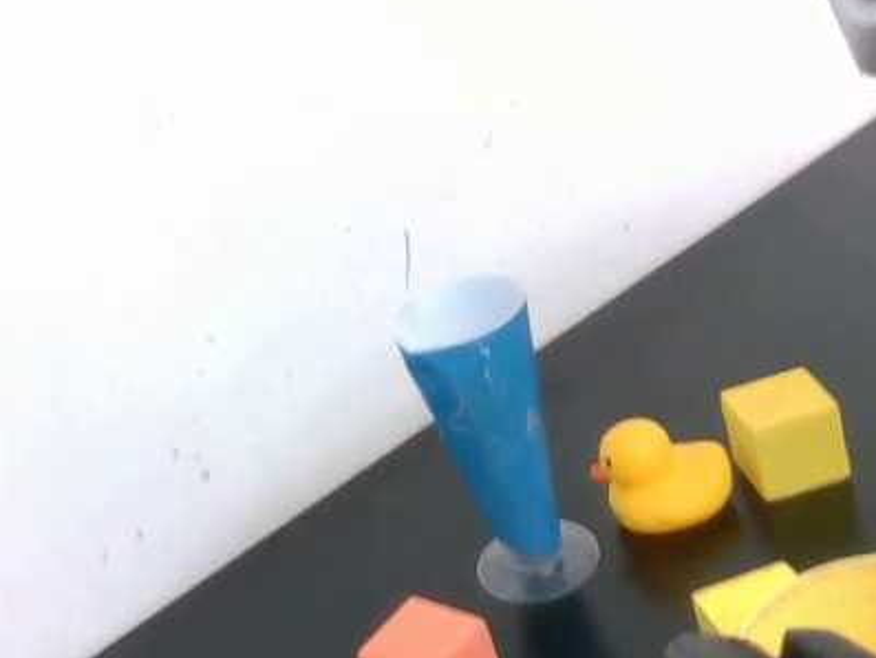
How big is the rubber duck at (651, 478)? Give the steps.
Actual size: about 5.3 cm
Edges: (601, 462), (724, 503)
Size in the image = sqrt((724 - 601)^2 + (503 - 462)^2) = 130 px
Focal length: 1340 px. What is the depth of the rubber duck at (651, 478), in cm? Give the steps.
Depth = focal length * actual size / size in the image = 1340 * 5.3 / 130 = 54.6 cm
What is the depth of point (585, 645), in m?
0.538
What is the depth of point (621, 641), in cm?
53.3
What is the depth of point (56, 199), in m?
0.603
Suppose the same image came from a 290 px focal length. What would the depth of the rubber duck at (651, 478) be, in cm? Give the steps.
Depth = focal length * actual size / size in the image = 290 * 5.3 / 130 = 11.8 cm
